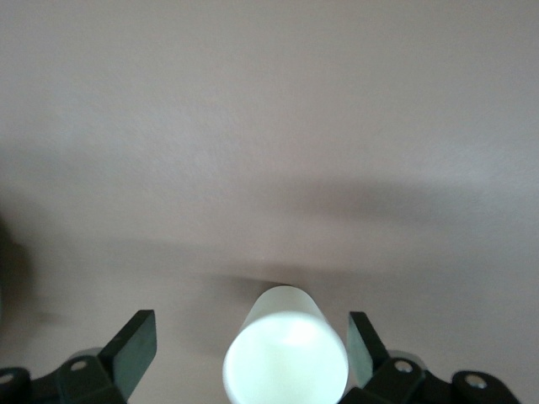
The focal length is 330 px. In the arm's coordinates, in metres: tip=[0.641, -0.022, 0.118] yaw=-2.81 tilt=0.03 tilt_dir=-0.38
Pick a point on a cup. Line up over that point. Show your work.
Cup: at (286, 353)
Spot straight below the gripper: (264, 268)
Error right in the image ≈ 0.017 m
Error up in the image ≈ -0.032 m
Image right, in the arm's axes = (cos(yaw), sin(yaw)) = (cos(-2.81), sin(-2.81)) = (-0.946, -0.326)
Image up, in the arm's axes = (-sin(yaw), cos(yaw)) = (0.326, -0.946)
Move = error right · image right + error up · image up = 0.017 · (-0.946, -0.326) + (-0.032) · (0.326, -0.946) = (-0.027, 0.025) m
Goal = tip + move = (0.641, -0.022) + (-0.027, 0.025) = (0.614, 0.003) m
Length of the move = √((-0.027)² + 0.025²) = 0.037 m
Lined up already (within 0.02 m)? 0.037 ≥ 0.02, so no
